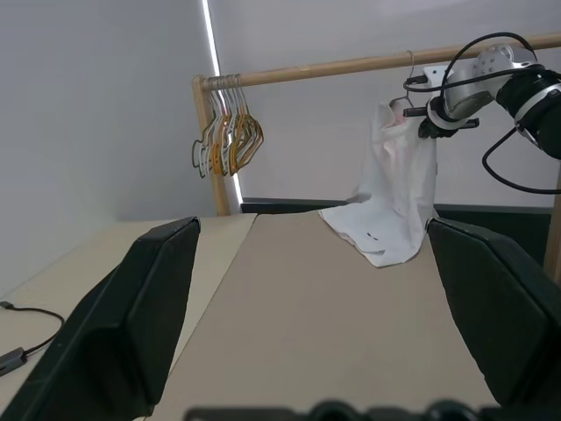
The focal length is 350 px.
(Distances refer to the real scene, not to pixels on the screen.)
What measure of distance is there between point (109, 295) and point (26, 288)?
2.348 ft

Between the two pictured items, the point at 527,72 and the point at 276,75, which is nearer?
the point at 527,72

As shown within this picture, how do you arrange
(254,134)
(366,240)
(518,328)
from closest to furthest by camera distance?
(518,328) → (366,240) → (254,134)

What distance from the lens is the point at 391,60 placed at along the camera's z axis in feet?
2.25

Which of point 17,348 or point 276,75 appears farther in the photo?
point 276,75

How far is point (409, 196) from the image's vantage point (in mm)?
625

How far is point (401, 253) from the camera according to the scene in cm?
56.5

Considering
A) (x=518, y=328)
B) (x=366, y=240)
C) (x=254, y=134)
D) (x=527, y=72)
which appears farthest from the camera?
(x=254, y=134)

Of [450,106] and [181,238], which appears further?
[450,106]

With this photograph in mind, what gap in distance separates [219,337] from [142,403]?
38.6 cm

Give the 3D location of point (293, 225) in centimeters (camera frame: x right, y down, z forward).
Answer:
(2.3, 2.8, 73.2)

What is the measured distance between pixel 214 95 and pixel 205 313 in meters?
0.51

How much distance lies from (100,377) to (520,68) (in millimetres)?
494

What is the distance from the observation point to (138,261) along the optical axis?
0.07 m

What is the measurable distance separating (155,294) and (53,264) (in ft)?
2.56

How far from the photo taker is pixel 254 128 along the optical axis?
875 millimetres

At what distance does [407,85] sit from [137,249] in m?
0.55

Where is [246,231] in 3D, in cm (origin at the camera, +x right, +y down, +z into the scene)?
(-7.6, 4.1, 74.2)

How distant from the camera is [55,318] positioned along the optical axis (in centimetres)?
52.3

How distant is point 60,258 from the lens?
0.70 metres

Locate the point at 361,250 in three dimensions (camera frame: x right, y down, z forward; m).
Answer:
(0.134, 0.064, 0.588)

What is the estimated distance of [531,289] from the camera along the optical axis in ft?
0.21

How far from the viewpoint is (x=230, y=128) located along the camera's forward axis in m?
0.77
